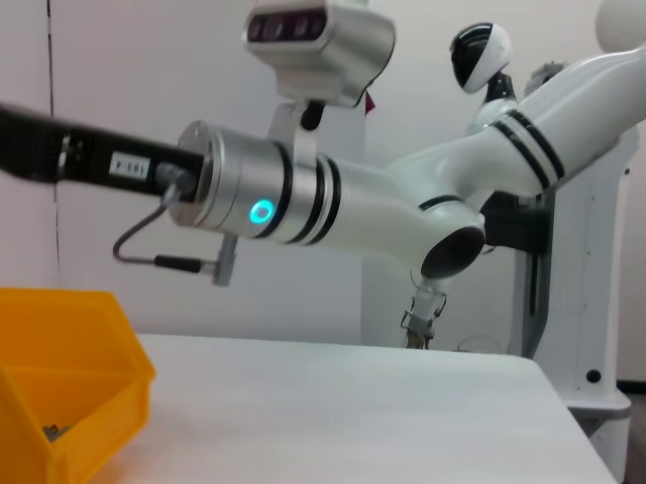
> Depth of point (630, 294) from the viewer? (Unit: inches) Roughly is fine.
Approximately 108in
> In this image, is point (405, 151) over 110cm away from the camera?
Yes
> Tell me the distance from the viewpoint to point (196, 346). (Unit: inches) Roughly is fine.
Approximately 29in
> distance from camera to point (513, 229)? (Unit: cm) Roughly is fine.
Approximately 190cm
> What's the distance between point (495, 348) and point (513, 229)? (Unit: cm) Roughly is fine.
Approximately 67cm
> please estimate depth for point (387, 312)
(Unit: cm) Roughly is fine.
Approximately 269cm
